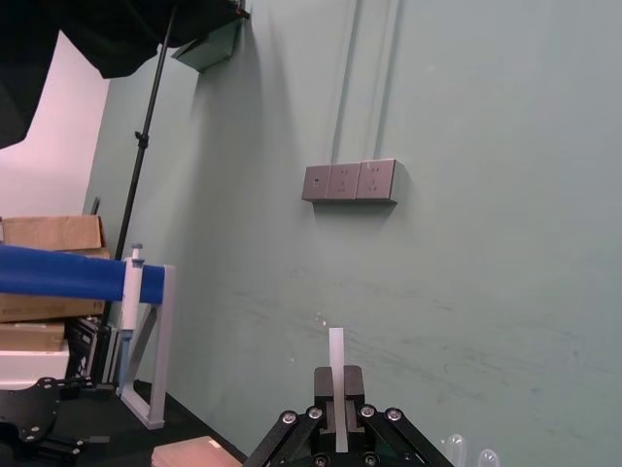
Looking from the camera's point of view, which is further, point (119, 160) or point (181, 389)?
point (119, 160)

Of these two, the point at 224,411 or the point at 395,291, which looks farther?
the point at 224,411

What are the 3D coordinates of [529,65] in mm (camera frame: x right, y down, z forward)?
(390, -317, 690)

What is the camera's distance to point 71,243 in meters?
1.680

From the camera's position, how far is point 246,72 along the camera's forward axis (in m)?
1.350

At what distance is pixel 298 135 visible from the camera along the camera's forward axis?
1.094 metres

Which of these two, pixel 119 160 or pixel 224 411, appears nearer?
pixel 224 411

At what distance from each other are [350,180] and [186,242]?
79.5cm

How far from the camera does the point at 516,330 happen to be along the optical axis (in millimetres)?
627

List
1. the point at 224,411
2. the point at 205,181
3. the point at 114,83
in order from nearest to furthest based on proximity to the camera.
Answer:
1. the point at 224,411
2. the point at 205,181
3. the point at 114,83

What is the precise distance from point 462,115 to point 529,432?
1.891ft

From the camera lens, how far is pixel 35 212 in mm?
2310

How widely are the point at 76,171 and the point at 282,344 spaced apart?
217.6 centimetres

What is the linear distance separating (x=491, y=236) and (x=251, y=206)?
2.389 feet

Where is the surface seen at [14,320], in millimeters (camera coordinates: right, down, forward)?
(-1248, 335, 1573)

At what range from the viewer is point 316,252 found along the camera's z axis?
0.964 m

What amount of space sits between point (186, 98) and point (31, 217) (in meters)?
0.830

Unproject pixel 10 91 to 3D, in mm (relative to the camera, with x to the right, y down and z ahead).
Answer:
(-875, -424, 1089)

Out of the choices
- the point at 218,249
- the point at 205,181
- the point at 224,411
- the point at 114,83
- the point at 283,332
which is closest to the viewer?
the point at 283,332

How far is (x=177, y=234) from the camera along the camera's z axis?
58.44 inches

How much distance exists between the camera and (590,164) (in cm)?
59.9

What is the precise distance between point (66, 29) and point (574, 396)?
1511 mm

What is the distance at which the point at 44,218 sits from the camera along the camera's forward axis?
5.381 feet
